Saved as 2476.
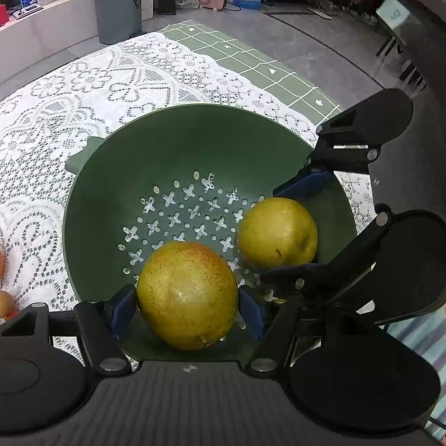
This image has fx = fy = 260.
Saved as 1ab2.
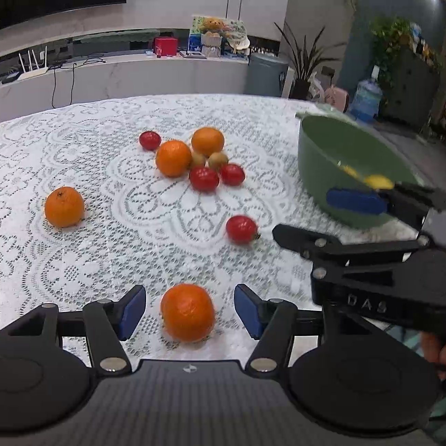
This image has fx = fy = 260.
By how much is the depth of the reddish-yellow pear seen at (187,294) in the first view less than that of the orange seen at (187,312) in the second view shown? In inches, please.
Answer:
1.6 in.
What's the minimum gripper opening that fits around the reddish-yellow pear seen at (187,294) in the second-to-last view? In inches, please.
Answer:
2.2 in.
